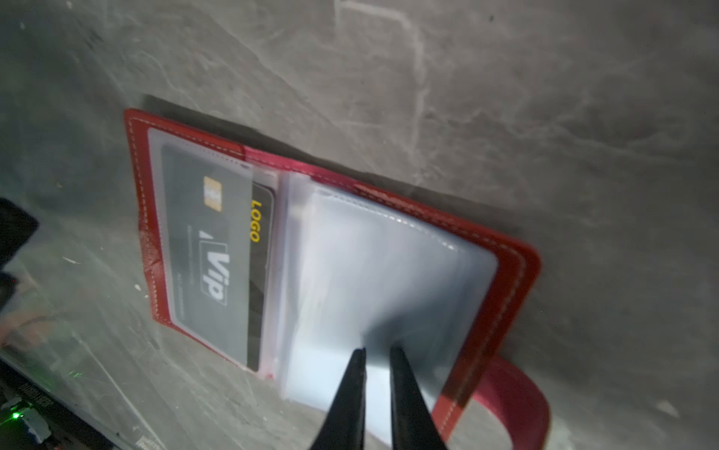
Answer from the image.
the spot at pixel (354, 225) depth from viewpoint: 8.3 centimetres.
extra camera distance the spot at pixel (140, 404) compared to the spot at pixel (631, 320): 12.2 centimetres.
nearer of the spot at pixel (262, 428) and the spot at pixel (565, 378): The spot at pixel (565, 378).
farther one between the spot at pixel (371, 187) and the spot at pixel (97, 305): The spot at pixel (97, 305).
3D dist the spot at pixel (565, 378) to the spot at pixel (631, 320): 2.7 centimetres.
